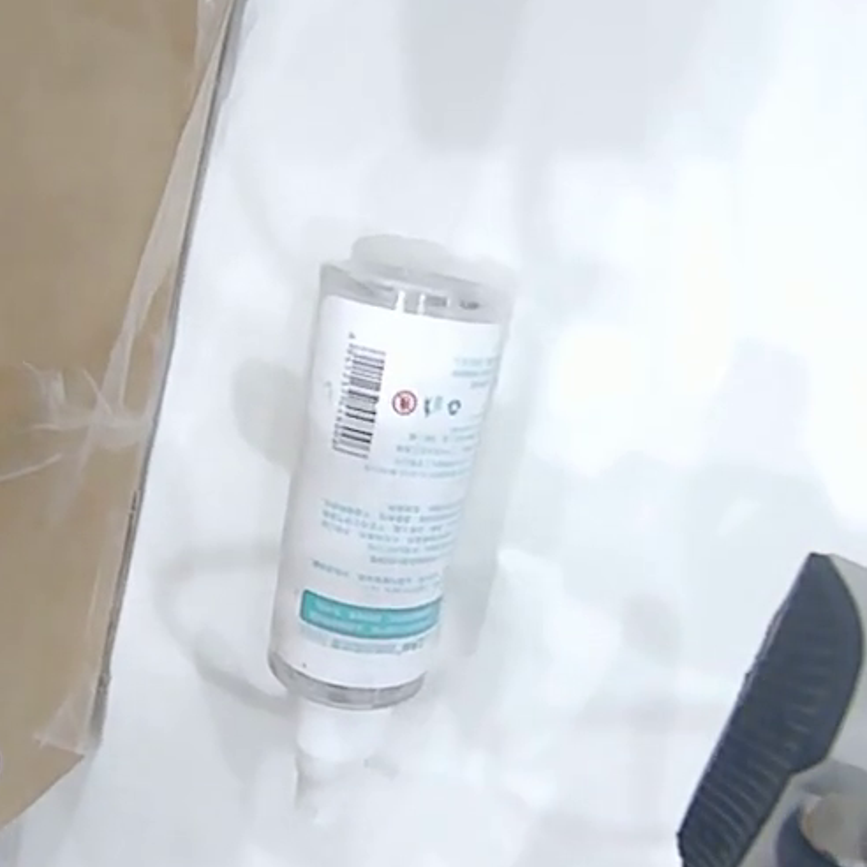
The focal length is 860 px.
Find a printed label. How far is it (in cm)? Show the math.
Location: (386, 471)
Edges: (297, 484), (460, 512)
Size in pixels = √((460 - 297)² + (512 - 484)²) = 165 px
True size ≈ 3.6 cm
Depth = focal length × true size / size in pixels = 860 × 3.6 / 165 = 18.8 cm
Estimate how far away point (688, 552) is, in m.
0.199
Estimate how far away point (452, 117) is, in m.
0.185
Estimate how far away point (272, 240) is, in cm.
20.8
